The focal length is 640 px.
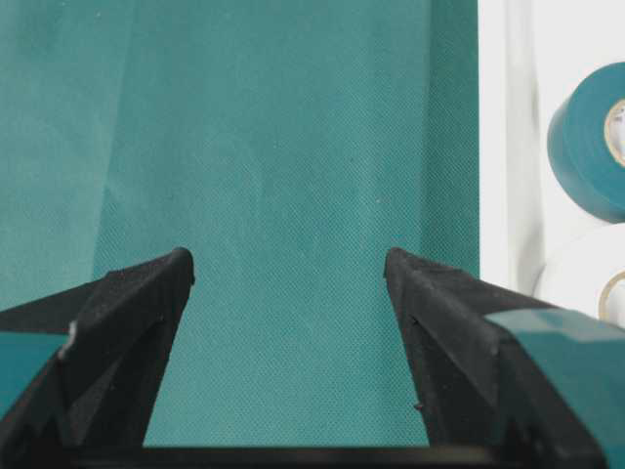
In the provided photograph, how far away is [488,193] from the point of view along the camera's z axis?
0.244 m

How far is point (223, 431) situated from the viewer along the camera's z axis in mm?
253

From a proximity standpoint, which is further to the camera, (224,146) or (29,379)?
(224,146)

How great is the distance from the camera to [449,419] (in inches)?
4.65

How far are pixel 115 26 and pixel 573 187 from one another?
22.1 centimetres

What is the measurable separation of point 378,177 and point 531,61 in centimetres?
9.7

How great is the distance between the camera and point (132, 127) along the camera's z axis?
28.3 centimetres

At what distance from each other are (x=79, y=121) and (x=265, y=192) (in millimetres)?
89

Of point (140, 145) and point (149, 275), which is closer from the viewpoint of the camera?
point (149, 275)

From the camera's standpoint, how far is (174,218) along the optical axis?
27.4 centimetres

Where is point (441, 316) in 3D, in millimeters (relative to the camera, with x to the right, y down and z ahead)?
(24, 13, 112)

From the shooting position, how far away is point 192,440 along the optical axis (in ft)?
0.823

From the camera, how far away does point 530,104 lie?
29.7cm

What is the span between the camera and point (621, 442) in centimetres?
7.9

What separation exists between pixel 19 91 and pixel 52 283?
91mm

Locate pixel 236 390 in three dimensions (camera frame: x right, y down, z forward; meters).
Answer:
(-0.029, 0.059, 0.257)

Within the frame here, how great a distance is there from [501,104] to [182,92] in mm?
140

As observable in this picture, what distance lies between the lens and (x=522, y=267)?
0.275 m

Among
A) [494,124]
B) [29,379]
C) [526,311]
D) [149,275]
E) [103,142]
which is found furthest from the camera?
[103,142]

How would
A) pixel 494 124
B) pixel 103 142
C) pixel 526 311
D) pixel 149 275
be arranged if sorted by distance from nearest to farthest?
1. pixel 526 311
2. pixel 149 275
3. pixel 494 124
4. pixel 103 142

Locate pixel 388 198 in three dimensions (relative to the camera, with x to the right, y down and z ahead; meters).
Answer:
(0.036, -0.020, 0.283)

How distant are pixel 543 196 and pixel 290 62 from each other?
131 millimetres

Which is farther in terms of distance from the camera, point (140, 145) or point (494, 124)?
point (140, 145)
